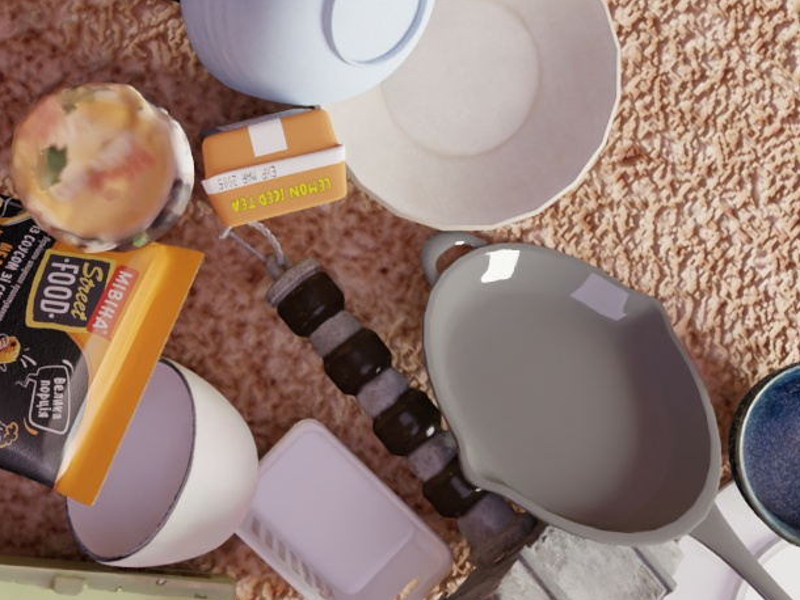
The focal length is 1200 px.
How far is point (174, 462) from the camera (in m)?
0.656
